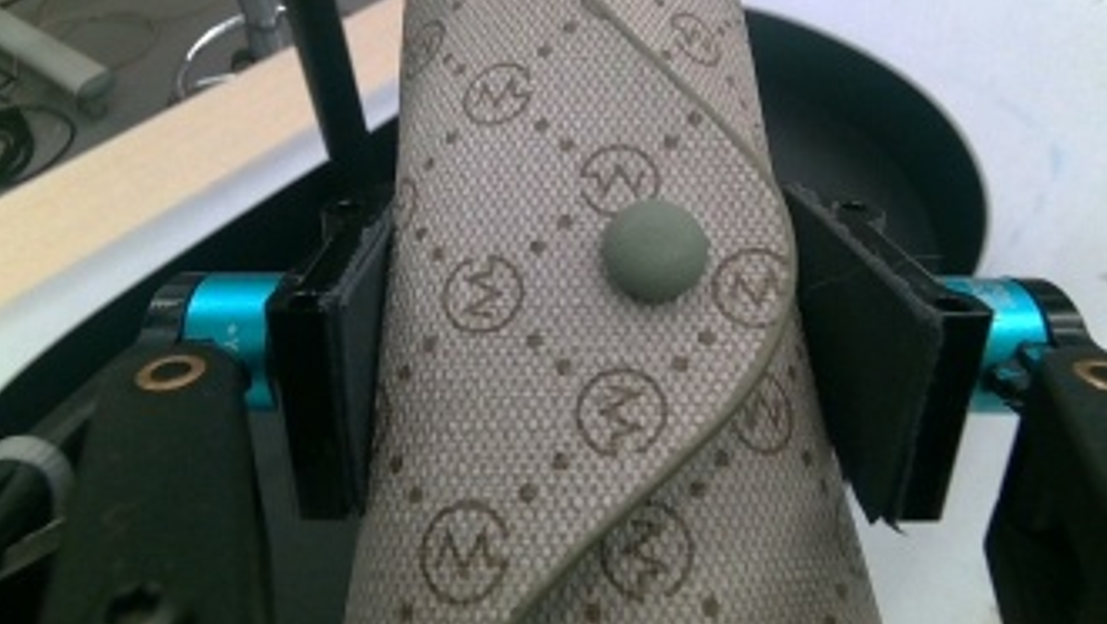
I need the width of the grey snap button. A rough figure will do. Write numbers in words. Answer: One centimetre.
What's the as-the-crow-flies distance from the beige patterned wallet at (612, 501) to the grey snap button at (655, 239)? A rough figure will do. Write numbers in words. Answer: Three centimetres.
